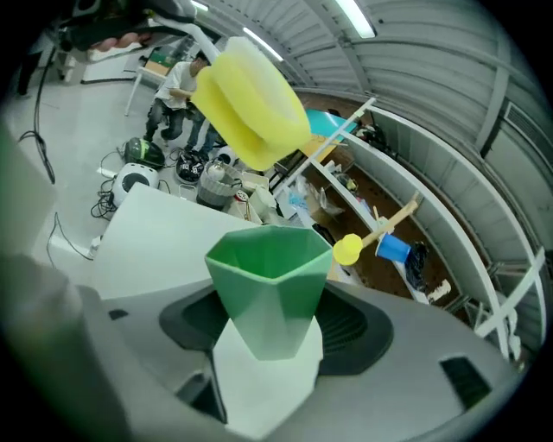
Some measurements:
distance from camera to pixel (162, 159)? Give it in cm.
101.5 cm.
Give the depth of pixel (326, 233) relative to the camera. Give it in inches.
48.6 in.
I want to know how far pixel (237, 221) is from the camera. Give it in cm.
28.1 cm.
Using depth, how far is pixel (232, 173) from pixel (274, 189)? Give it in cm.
112.0 cm.
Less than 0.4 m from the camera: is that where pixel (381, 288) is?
No.
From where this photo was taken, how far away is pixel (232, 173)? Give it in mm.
1339 mm.
